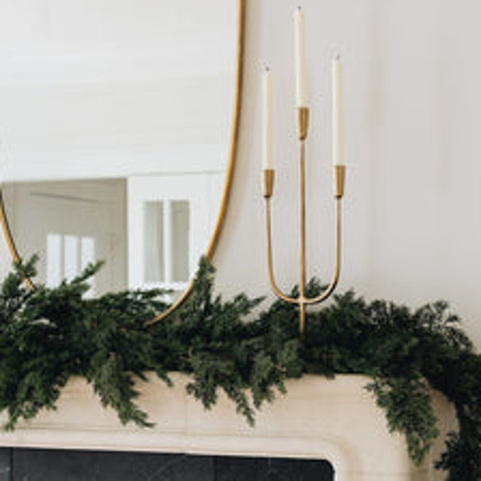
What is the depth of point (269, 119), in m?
3.31
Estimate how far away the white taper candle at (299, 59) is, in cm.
328.7
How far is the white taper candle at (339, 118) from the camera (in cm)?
325.0
